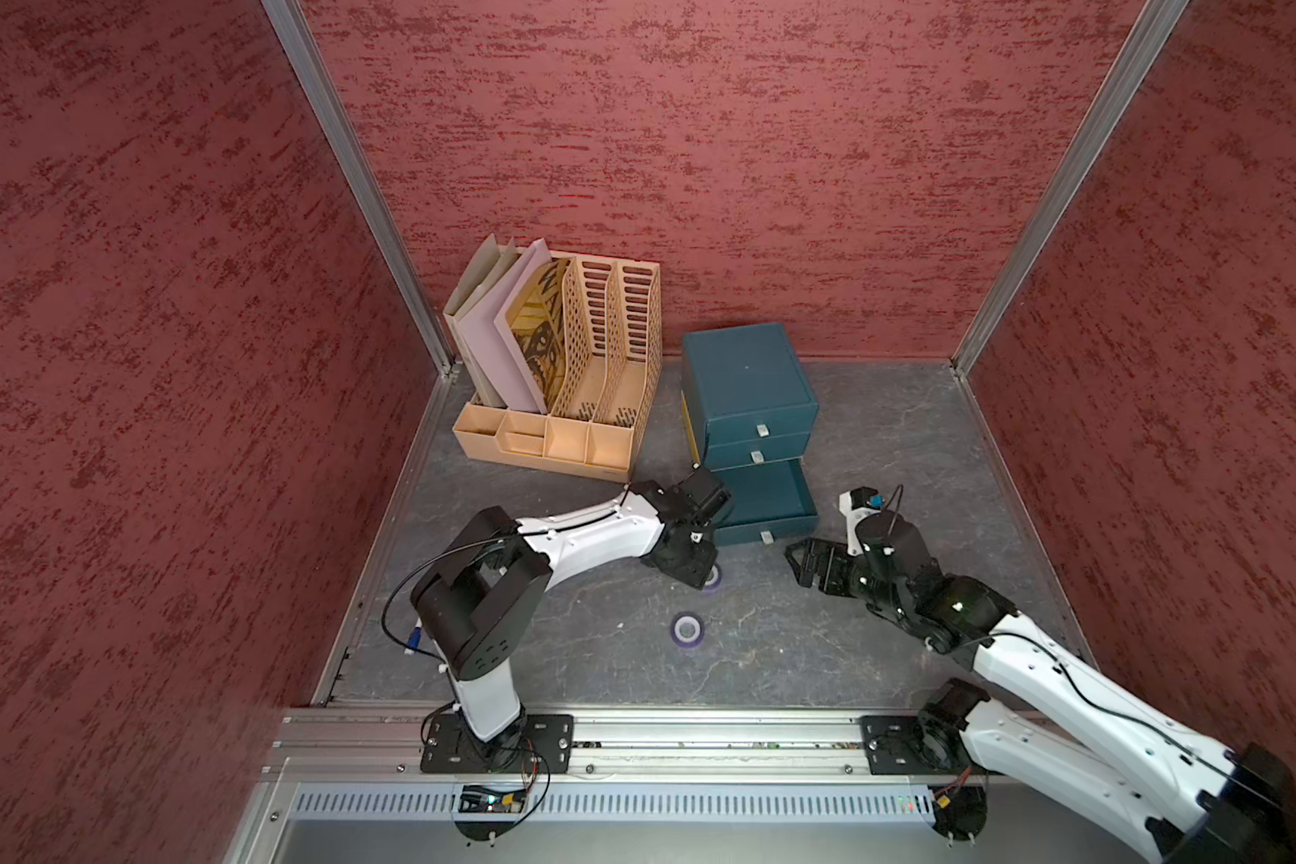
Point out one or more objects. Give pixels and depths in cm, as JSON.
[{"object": "purple tape roll", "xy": [687, 629], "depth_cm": 85.7}, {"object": "yellow patterned book", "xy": [537, 321], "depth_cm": 100.6}, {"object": "aluminium front rail", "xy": [628, 767], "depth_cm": 74.8}, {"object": "grey-beige folder", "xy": [493, 258], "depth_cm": 96.8}]
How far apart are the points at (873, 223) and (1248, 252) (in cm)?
50.8
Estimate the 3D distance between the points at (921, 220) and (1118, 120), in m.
0.300
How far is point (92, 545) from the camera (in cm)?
51.8
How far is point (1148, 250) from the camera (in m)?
0.784
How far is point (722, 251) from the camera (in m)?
1.057
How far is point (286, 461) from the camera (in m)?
0.774
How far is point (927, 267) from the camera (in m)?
1.091
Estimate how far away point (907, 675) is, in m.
0.821
